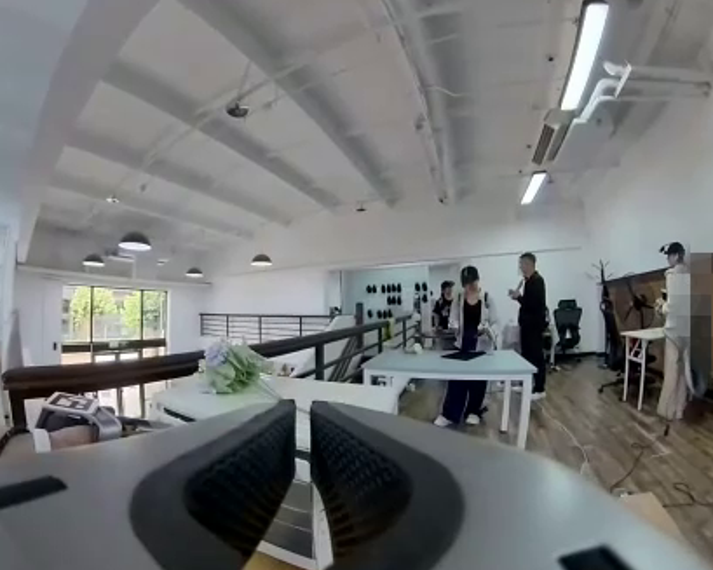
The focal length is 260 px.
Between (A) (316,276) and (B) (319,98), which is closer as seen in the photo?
(B) (319,98)

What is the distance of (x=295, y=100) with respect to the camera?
2561 mm

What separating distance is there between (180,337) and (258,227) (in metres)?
3.90

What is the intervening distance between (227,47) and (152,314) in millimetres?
7128

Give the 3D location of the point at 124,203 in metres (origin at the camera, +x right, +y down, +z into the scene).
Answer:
(-4.802, -1.753, 4.077)

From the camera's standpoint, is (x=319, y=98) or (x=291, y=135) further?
(x=291, y=135)

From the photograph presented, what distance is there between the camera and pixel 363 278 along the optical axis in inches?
271.98

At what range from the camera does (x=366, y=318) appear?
22.542ft

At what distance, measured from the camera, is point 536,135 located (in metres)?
3.24

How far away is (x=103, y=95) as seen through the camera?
1848mm

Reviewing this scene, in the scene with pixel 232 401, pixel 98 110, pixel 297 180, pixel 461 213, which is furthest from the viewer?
pixel 461 213

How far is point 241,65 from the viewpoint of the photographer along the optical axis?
212.5 cm

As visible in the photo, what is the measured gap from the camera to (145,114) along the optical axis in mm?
2422

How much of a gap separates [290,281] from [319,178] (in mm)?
2915

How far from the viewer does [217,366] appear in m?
0.44

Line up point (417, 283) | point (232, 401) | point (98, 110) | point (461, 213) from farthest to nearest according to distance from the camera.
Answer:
point (417, 283)
point (461, 213)
point (98, 110)
point (232, 401)

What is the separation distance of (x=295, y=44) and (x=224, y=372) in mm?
2925

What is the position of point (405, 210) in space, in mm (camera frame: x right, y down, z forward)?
(1178, -1757, 6153)

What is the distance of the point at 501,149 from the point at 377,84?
2334 millimetres

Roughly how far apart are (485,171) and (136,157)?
6156mm

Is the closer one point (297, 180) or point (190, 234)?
point (297, 180)

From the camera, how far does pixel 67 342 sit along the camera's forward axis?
4342mm

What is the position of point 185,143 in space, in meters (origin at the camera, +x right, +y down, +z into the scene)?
(-2.612, -2.260, 3.274)
